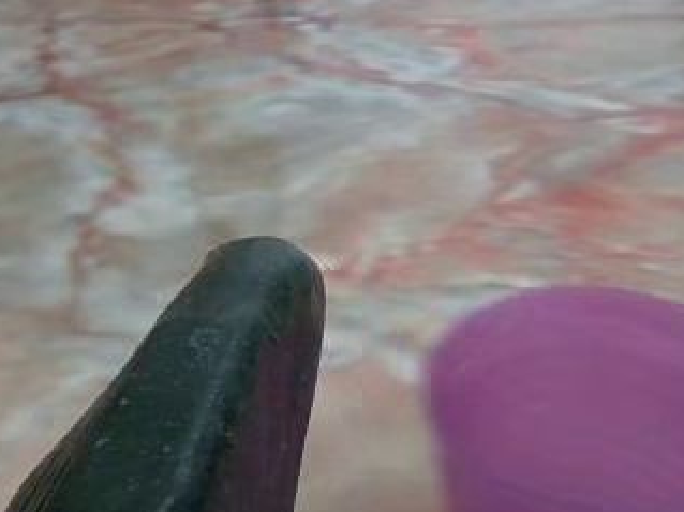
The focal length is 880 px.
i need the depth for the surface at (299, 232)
424 millimeters.
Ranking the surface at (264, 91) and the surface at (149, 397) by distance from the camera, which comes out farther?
The surface at (264, 91).
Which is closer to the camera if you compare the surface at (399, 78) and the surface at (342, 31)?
The surface at (399, 78).
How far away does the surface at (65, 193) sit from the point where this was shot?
486 millimeters.
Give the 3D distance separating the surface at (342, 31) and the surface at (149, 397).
710 millimeters.
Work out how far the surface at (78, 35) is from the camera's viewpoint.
791 millimeters.
